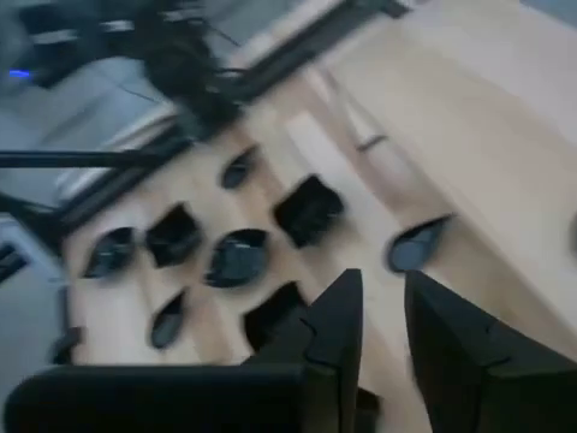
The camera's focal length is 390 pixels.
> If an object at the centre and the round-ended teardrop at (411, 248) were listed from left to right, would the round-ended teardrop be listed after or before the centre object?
after
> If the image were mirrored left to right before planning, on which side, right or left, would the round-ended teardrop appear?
left
